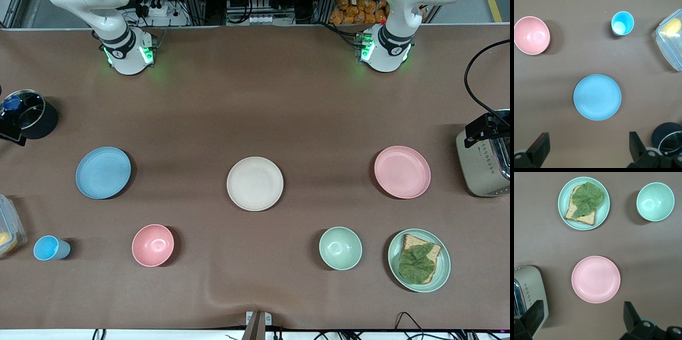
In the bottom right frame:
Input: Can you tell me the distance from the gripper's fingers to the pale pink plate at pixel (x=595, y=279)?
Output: about 40.6 centimeters
